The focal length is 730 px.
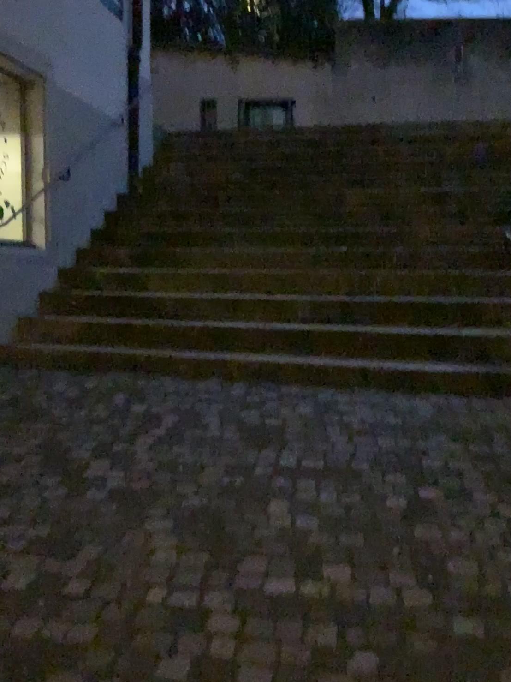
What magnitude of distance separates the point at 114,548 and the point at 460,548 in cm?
118

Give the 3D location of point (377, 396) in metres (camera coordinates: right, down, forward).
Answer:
(0.70, 0.32, 4.18)

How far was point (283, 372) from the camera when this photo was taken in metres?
4.54

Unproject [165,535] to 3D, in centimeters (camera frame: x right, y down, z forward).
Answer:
(-32, 69, 259)

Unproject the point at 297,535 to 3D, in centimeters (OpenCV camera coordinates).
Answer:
(15, 69, 257)

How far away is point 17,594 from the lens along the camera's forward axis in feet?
7.35

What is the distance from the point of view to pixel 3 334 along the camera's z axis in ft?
16.2

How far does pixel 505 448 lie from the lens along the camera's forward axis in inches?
132

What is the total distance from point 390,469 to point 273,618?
1.18 metres

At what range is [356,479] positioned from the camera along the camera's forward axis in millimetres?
3018

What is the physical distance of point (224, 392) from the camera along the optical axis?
4.25 meters

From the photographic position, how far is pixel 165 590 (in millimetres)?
2247

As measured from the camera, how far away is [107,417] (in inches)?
153

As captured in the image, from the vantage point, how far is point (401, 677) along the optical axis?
72.3 inches

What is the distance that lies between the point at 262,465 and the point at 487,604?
49.3 inches
